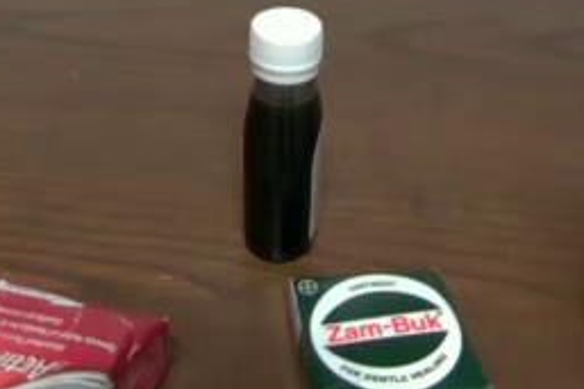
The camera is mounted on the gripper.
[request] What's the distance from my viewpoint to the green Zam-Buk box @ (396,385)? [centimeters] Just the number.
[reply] 25.8
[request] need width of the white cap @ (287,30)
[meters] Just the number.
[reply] 0.028
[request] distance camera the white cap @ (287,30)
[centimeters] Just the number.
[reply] 29.1
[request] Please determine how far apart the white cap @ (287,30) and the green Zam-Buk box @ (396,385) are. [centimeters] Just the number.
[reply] 13.7
